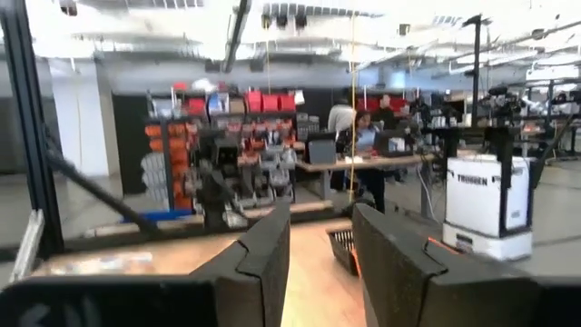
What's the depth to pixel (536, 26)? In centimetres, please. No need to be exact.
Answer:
438 centimetres
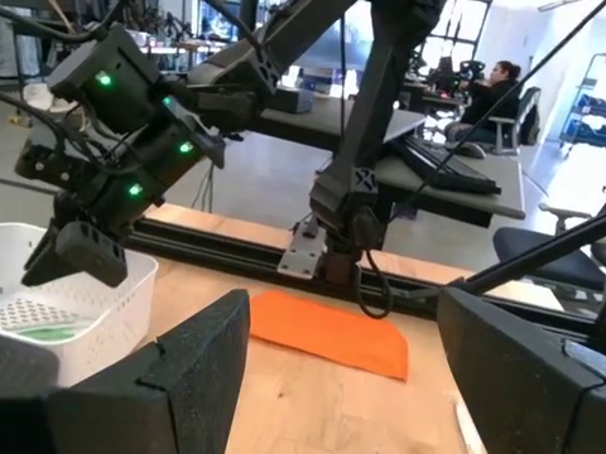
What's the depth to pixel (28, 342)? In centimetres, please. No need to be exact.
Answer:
29 centimetres
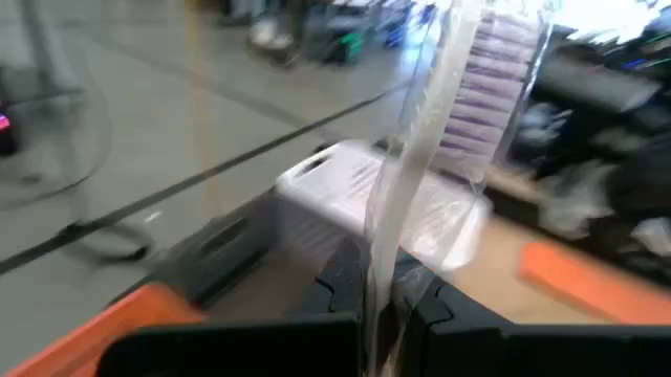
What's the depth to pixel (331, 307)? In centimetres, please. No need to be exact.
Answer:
6 centimetres
